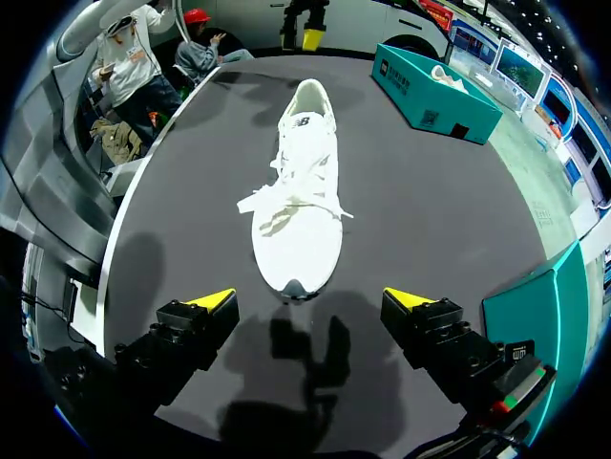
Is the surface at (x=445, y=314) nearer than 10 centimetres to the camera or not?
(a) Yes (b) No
a

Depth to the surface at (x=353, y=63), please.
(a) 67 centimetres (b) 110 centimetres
a

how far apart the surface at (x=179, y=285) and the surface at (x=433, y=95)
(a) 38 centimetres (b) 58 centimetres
b

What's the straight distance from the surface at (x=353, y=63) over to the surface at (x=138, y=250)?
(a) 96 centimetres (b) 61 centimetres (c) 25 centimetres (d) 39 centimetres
a

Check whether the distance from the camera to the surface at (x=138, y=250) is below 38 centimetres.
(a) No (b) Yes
b

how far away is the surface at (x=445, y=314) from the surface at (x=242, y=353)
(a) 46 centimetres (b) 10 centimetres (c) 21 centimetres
c

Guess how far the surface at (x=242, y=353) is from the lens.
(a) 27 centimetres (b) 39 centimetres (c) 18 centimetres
c

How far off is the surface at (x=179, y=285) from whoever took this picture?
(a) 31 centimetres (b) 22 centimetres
b

